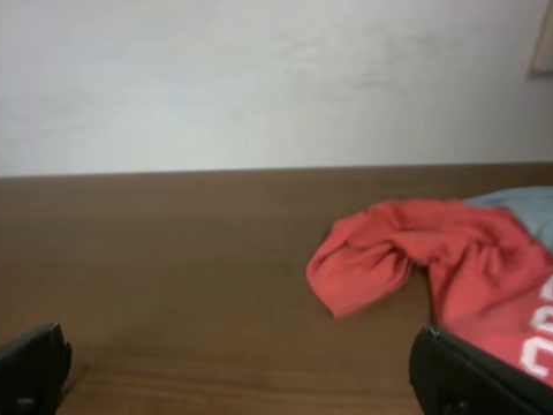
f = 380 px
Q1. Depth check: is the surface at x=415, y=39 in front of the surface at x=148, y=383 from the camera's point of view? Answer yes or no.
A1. no

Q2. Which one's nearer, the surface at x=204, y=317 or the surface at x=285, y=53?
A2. the surface at x=204, y=317

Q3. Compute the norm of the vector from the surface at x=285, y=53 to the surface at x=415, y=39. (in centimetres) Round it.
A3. approx. 18 cm

